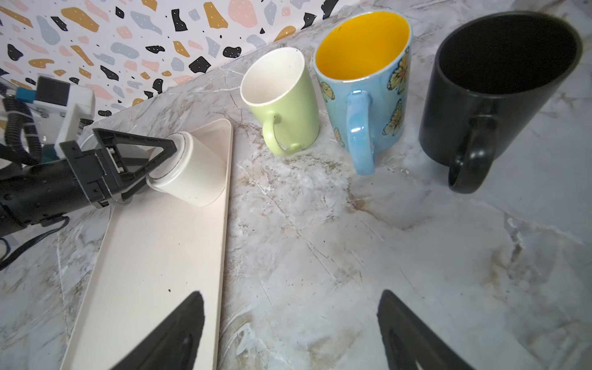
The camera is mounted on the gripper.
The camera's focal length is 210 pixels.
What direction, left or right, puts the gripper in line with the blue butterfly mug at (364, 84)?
right
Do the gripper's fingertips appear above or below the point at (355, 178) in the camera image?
below
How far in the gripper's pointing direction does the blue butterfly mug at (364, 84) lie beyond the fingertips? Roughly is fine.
12 cm
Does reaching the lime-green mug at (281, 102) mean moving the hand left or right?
left
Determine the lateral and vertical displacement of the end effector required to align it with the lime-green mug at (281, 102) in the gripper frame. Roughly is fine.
left: 1 cm and up: 6 cm
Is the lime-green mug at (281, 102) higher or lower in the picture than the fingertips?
higher
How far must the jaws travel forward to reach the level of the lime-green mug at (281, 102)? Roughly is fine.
17 cm
